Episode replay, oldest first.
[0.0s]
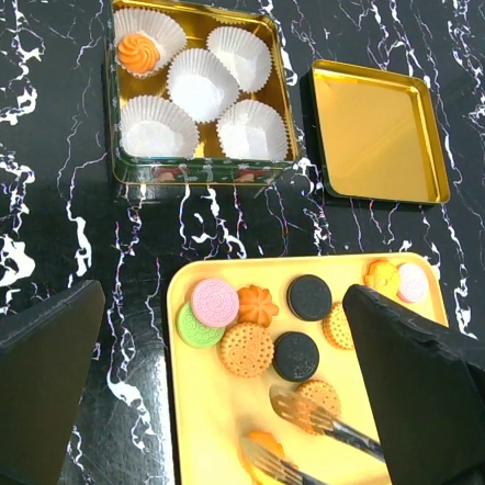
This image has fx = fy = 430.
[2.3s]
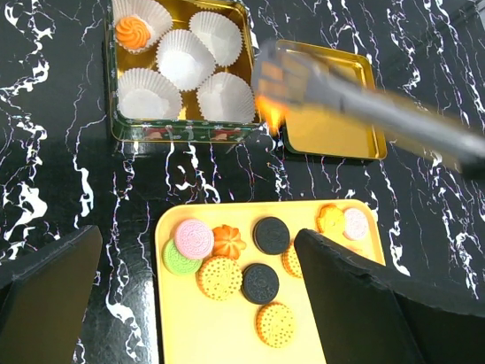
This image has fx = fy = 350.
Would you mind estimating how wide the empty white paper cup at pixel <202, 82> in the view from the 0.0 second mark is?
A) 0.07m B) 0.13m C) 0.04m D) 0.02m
A)
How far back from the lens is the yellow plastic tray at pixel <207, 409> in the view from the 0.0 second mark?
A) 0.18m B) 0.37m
B)
